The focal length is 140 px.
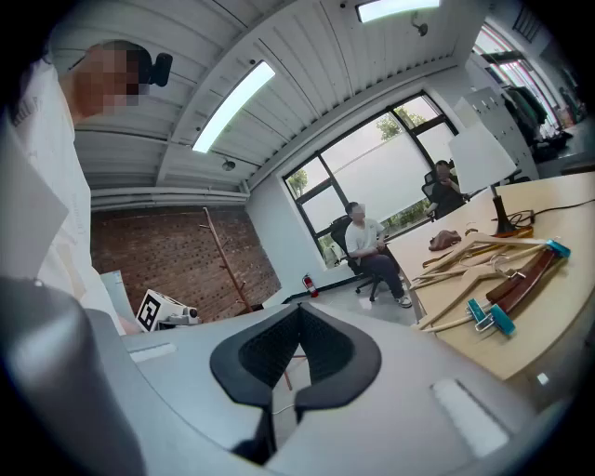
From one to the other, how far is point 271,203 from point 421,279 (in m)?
2.842

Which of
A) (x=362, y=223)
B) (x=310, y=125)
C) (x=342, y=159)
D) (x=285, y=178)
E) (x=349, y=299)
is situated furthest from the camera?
(x=285, y=178)

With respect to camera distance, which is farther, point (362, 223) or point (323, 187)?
point (323, 187)

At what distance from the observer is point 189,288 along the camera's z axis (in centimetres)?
158.5

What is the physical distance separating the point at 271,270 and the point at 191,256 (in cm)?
170.3

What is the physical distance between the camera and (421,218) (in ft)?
6.438

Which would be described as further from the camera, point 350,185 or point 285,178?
point 285,178

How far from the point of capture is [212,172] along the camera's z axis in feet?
6.976

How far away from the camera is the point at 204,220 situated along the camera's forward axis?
2207 millimetres

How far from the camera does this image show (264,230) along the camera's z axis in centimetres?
307.5

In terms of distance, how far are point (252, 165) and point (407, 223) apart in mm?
3077

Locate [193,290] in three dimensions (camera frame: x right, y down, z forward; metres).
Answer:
(-1.488, 0.812, 1.629)

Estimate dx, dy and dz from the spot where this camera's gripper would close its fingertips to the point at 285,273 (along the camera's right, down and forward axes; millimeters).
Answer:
(-284, 838, 2889)

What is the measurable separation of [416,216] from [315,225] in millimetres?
1897

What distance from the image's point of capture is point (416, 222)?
2.006m

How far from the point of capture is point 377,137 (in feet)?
6.673

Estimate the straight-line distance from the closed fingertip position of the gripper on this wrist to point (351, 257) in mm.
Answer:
1609

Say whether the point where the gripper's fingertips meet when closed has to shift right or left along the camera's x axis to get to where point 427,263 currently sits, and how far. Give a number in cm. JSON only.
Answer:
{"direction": "right", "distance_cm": 46.6}

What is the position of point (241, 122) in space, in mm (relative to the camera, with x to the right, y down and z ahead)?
(-777, -1490, 1514)

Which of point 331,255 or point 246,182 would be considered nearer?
point 331,255

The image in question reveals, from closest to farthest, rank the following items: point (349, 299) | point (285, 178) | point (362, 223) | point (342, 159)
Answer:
point (362, 223) < point (349, 299) < point (342, 159) < point (285, 178)

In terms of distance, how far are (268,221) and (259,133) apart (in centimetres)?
172.2

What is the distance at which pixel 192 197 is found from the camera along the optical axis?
74.68 inches

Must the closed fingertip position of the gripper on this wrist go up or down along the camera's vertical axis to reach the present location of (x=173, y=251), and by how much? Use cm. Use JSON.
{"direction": "down", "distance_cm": 20.9}

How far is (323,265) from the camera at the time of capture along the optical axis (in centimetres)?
266.7

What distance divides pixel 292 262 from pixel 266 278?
0.645 meters

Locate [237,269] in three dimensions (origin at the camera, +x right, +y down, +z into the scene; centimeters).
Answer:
(-111.7, 65.3, 238.1)
